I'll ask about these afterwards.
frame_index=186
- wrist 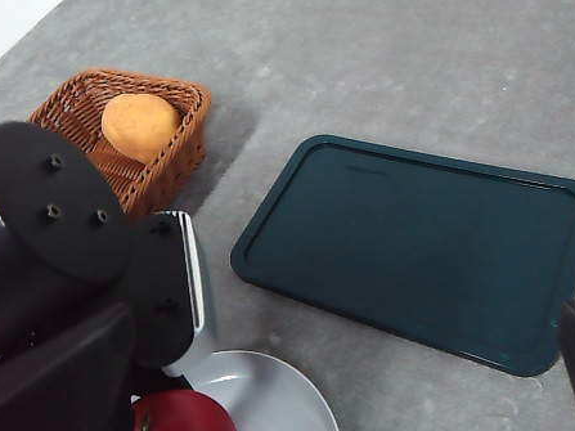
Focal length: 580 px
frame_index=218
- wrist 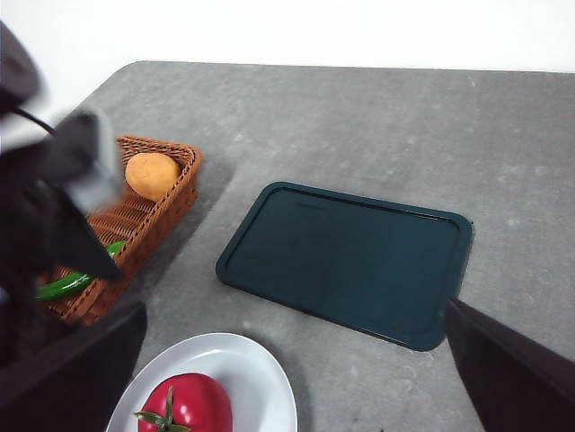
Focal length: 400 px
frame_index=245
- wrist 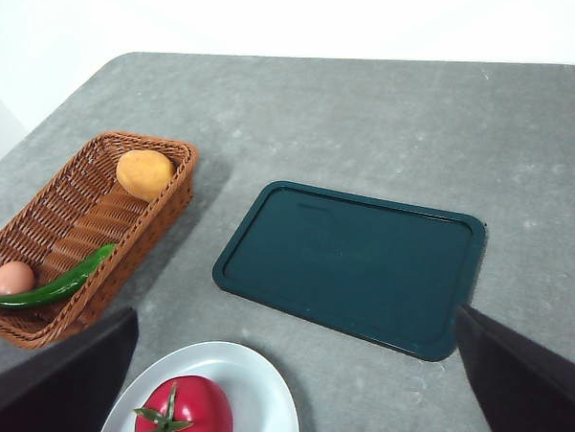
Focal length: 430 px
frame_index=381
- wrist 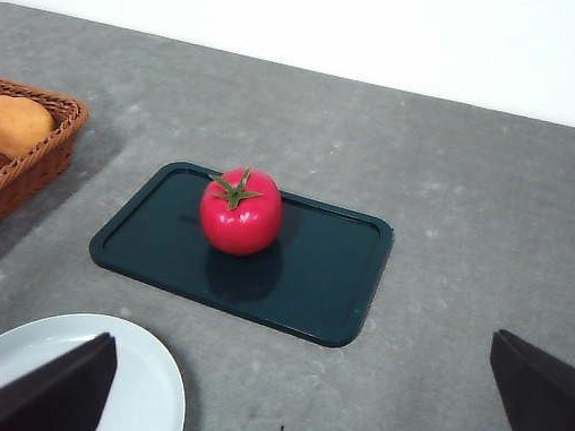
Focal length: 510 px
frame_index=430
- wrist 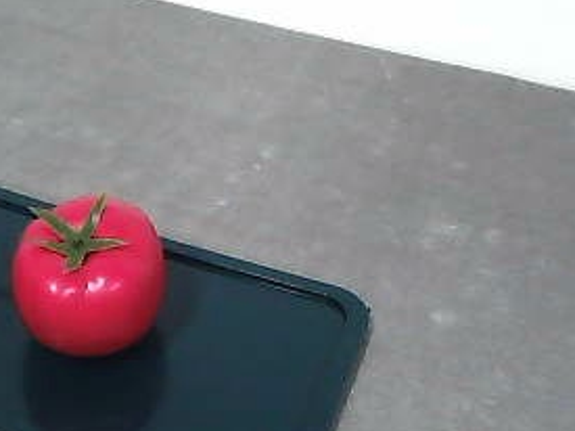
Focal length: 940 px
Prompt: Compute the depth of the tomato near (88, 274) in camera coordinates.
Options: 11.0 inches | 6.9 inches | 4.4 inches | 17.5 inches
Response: 17.5 inches

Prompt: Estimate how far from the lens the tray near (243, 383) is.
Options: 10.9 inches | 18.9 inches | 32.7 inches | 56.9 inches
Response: 18.9 inches

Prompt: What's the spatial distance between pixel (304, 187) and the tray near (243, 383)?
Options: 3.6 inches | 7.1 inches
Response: 7.1 inches

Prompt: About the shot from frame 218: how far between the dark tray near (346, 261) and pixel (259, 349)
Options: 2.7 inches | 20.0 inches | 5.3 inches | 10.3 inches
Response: 5.3 inches

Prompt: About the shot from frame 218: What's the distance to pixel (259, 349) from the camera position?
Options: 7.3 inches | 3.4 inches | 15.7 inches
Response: 15.7 inches

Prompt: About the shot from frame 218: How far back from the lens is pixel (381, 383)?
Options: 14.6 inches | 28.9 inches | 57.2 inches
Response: 14.6 inches

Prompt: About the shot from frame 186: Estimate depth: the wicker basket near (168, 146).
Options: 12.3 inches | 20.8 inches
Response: 20.8 inches

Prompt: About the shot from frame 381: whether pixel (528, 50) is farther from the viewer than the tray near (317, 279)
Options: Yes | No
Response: Yes

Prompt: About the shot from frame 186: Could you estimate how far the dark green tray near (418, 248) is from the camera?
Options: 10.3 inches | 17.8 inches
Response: 17.8 inches

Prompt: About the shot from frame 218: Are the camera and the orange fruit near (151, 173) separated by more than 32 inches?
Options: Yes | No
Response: No

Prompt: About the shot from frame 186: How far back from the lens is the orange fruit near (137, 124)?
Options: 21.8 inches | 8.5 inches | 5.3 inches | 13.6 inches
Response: 21.8 inches

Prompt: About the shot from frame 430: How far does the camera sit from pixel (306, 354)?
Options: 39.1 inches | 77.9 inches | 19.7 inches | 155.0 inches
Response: 19.7 inches

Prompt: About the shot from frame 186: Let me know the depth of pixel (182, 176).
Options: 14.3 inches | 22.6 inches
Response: 22.6 inches

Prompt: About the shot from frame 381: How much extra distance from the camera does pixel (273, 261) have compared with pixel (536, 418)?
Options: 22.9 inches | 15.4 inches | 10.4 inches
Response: 15.4 inches

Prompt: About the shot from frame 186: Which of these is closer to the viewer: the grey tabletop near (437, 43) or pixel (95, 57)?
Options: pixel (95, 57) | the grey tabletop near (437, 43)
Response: the grey tabletop near (437, 43)

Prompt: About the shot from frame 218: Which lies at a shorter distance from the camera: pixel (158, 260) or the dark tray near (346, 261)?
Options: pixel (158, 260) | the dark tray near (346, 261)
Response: the dark tray near (346, 261)

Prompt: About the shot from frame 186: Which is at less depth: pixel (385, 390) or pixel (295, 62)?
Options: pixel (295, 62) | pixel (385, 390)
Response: pixel (385, 390)

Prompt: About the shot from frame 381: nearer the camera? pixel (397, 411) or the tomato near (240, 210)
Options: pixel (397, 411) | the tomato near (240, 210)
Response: pixel (397, 411)

